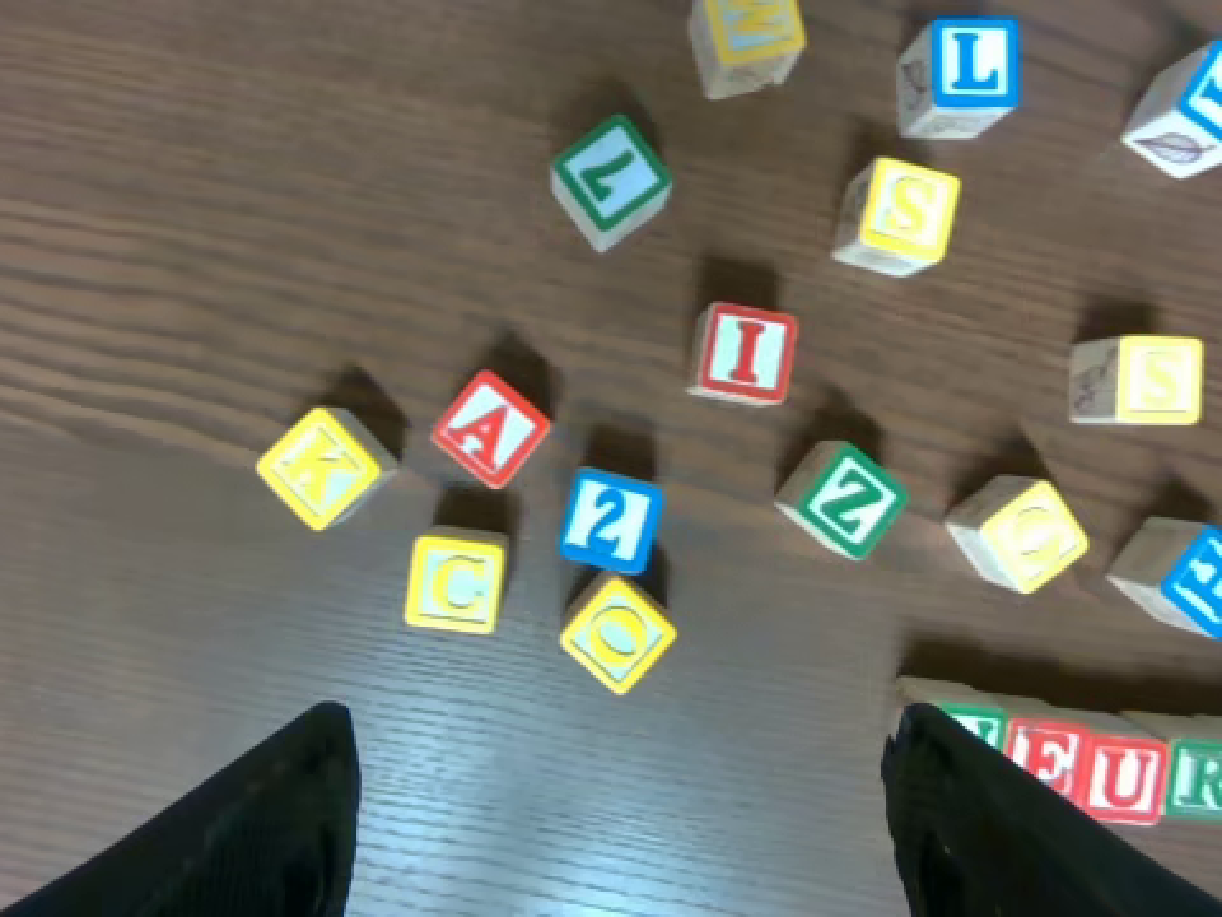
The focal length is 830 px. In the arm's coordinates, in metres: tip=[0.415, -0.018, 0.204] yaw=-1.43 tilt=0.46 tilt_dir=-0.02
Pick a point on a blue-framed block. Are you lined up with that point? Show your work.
Blue-framed block: pixel (607, 538)
Going straight down, the gripper lands at: (571, 560)
Error right in the picture: about 0.011 m
Error up in the picture: about 0.008 m
Picture right, in the arm's axes = (cos(yaw), sin(yaw)) = (cos(-1.43), sin(-1.43)) = (0.140, -0.990)
Picture up, in the arm's axes = (-sin(yaw), cos(yaw)) = (0.990, 0.140)
Move = error right * picture right + error up * picture up = 0.011 * (0.140, -0.990) + 0.008 * (0.990, 0.140) = (0.009, -0.010) m
New position = tip + move = (0.415, -0.018) + (0.009, -0.010) = (0.424, -0.028) m
Distance to move = sqrt(0.009^2 + (-0.010)^2) = 0.013 m
Lined up (within 0.02 m)? 0.013 < 0.02, so yes
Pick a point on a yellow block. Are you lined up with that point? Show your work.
Yellow block: pixel (619, 635)
Going straight down, the gripper lands at: (571, 560)
Error right in the picture: about 0.016 m
Error up in the picture: about -0.025 m
Picture right, in the arm's axes = (cos(yaw), sin(yaw)) = (cos(-1.43), sin(-1.43)) = (0.140, -0.990)
Picture up, in the arm's axes = (-sin(yaw), cos(yaw)) = (0.990, 0.140)
Move = error right * picture right + error up * picture up = 0.016 * (0.140, -0.990) + (-0.025) * (0.990, 0.140) = (-0.023, -0.019) m
New position = tip + move = (0.415, -0.018) + (-0.023, -0.019) = (0.392, -0.037) m
Distance to move = sqrt((-0.023)^2 + (-0.019)^2) = 0.030 m
Lined up (within 0.02 m)? 0.030 >= 0.02, so no
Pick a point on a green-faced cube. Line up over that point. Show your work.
Green-faced cube: pixel (607, 174)
Going straight down, the gripper lands at: (571, 560)
Error right in the picture: about 0.011 m
Error up in the picture: about 0.128 m
Picture right, in the arm's axes = (cos(yaw), sin(yaw)) = (cos(-1.43), sin(-1.43)) = (0.140, -0.990)
Picture up, in the arm's axes = (-sin(yaw), cos(yaw)) = (0.990, 0.140)
Move = error right * picture right + error up * picture up = 0.011 * (0.140, -0.990) + 0.128 * (0.990, 0.140) = (0.128, 0.007) m
New position = tip + move = (0.415, -0.018) + (0.128, 0.007) = (0.543, -0.011) m
Distance to move = sqrt(0.128^2 + 0.007^2) = 0.128 m
Lined up before the move (within 0.02 m)? 0.128 >= 0.02, so no
